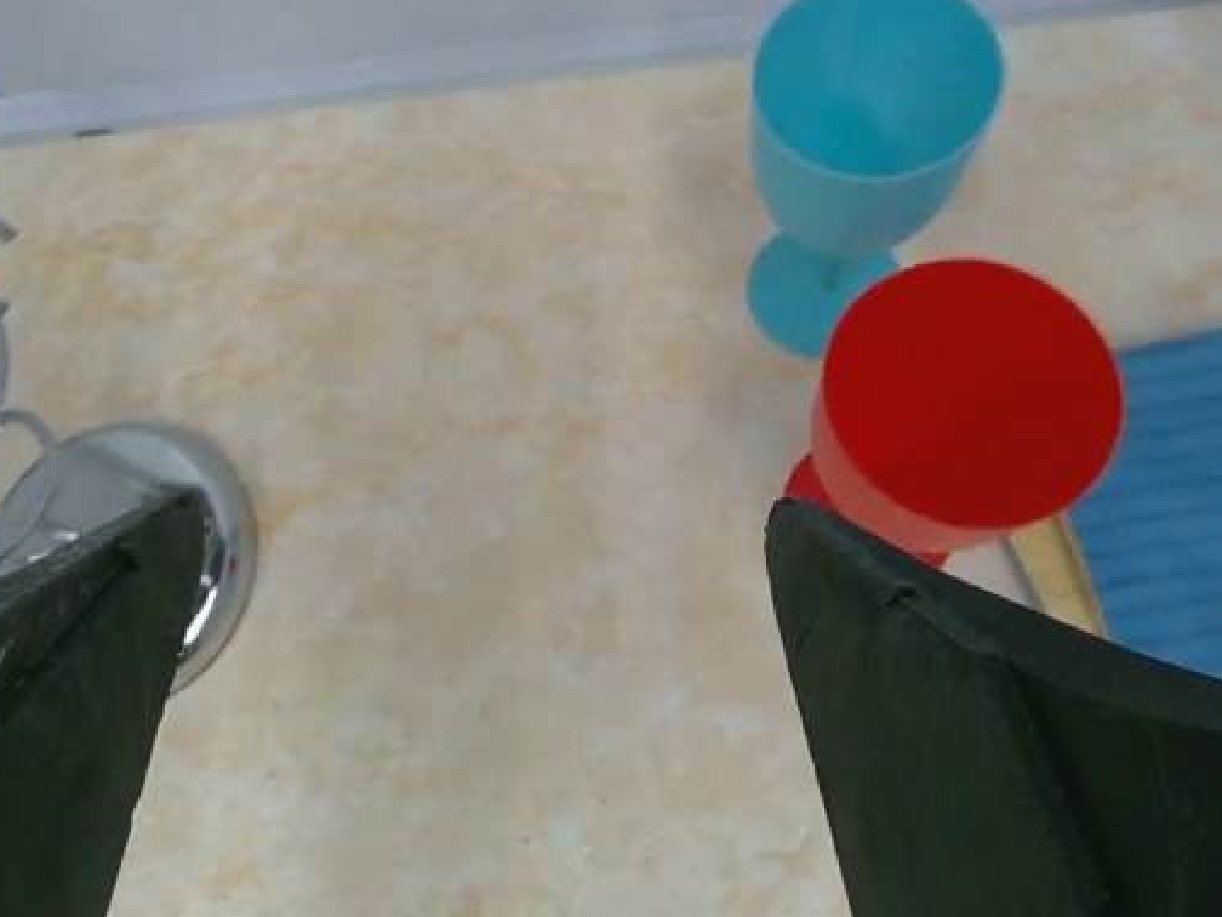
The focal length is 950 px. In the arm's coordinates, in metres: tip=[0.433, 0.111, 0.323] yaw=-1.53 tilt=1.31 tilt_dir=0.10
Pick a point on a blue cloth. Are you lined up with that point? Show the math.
Blue cloth: at (1179, 532)
Spot straight below the gripper: (628, 713)
Error right in the image ≈ 0.225 m
Error up in the image ≈ 0.061 m
Image right, in the arm's axes = (cos(yaw), sin(yaw)) = (cos(-1.53), sin(-1.53)) = (0.041, -0.999)
Image up, in the arm's axes = (-sin(yaw), cos(yaw)) = (0.999, 0.041)
Move = error right × image right + error up × image up = 0.225 × (0.041, -0.999) + 0.061 × (0.999, 0.041) = (0.070, -0.222) m
Target = tip + move = (0.433, 0.111) + (0.070, -0.222) = (0.503, -0.111) m
Length of the move = √(0.070² + (-0.222)²) = 0.233 m
Lined up (within 0.02 m)? 0.233 ≥ 0.02, so no
